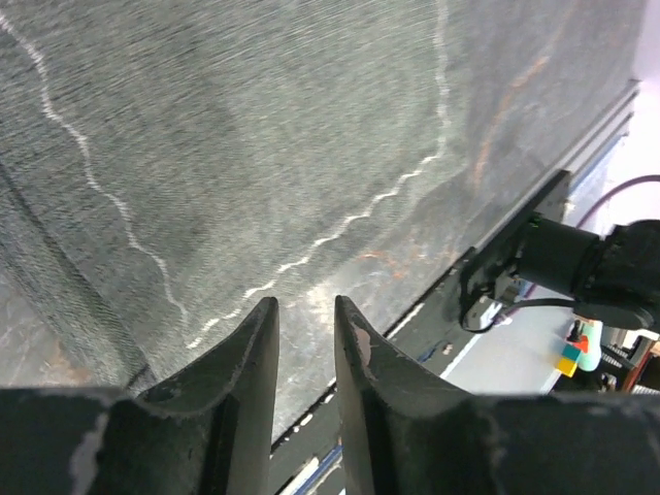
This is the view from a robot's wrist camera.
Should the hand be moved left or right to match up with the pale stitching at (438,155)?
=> Right
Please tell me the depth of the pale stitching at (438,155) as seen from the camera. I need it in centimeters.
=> 28.6 cm
